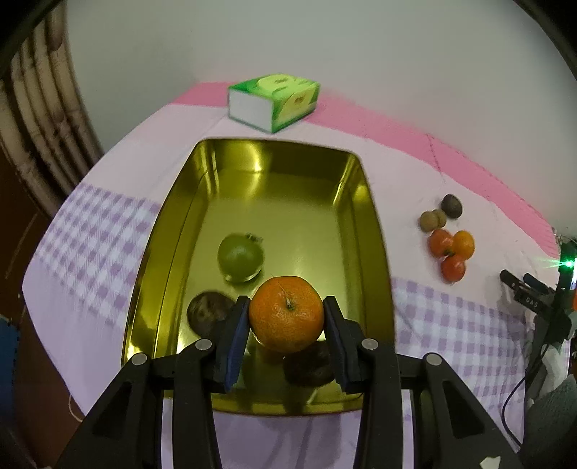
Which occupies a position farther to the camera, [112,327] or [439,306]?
[439,306]

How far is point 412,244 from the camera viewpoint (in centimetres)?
22.6

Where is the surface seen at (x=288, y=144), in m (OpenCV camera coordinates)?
(0.001, -0.106, 0.215)

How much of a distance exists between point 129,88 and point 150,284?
2.445ft

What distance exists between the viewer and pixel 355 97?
0.39 metres

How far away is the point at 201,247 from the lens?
0.642 ft

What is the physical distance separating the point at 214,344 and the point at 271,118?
0.987ft

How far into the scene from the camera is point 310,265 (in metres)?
0.20

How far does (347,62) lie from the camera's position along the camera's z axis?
0.33m

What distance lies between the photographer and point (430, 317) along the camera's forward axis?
0.18 metres

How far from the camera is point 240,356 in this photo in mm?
83

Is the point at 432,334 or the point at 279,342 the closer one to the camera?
the point at 279,342

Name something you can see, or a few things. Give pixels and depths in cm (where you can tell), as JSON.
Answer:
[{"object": "green tissue pack", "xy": [274, 101], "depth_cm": 25.8}, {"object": "cable", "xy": [510, 397]}, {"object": "green round fruit", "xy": [240, 256], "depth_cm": 16.3}, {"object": "gold tin tray", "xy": [375, 235], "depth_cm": 17.2}, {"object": "orange tangerine", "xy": [287, 314], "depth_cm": 9.8}]

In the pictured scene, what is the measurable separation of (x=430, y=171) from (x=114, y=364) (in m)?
0.49

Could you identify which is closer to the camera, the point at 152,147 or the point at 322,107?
the point at 152,147

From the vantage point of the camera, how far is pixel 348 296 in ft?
0.61

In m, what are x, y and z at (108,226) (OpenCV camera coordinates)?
(-0.206, -0.022, 0.194)

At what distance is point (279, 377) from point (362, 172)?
19.7 centimetres
